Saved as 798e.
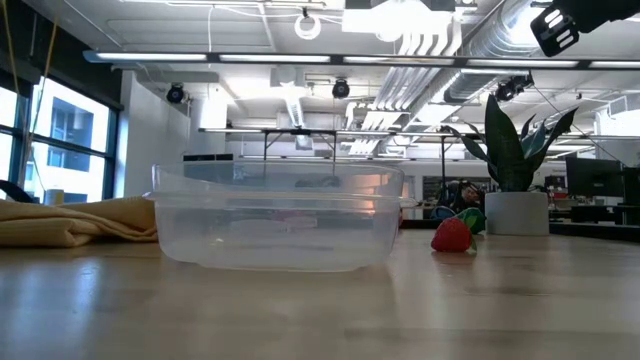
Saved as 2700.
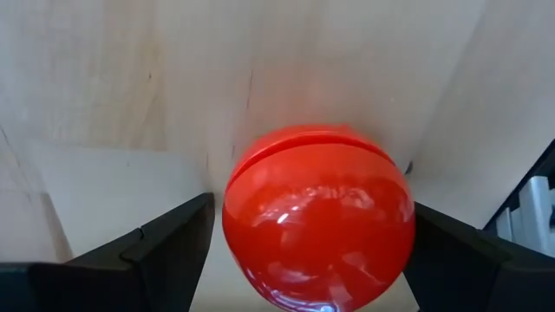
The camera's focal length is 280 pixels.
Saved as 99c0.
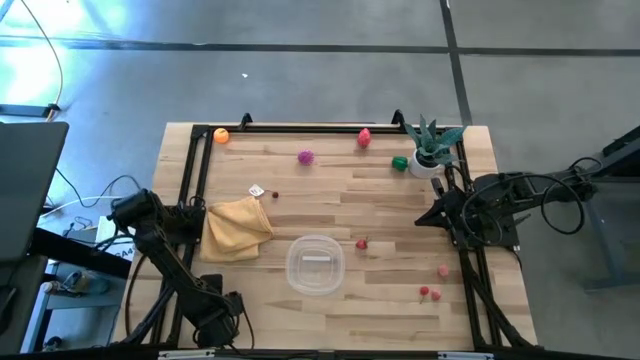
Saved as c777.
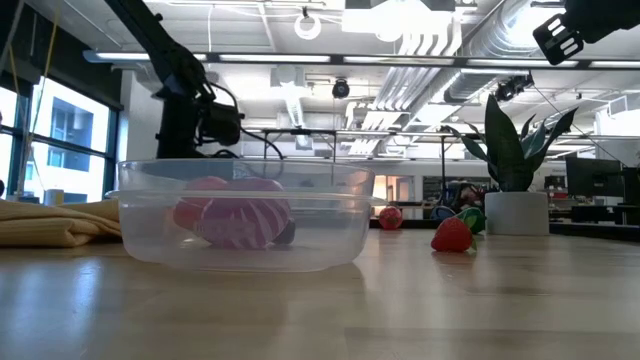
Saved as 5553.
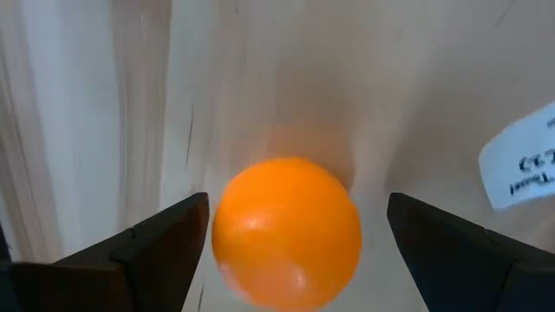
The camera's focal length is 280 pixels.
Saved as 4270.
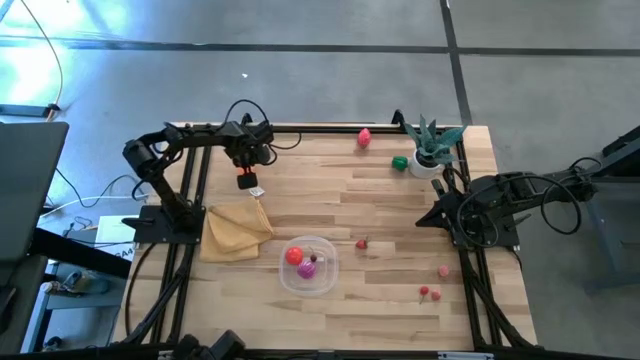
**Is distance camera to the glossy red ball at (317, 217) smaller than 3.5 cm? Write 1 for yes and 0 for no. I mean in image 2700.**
0

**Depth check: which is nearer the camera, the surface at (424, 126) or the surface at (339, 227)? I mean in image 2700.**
surface at (339, 227)

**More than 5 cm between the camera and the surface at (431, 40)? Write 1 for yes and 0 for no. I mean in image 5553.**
1

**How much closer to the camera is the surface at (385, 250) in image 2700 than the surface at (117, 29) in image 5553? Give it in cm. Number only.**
3.1

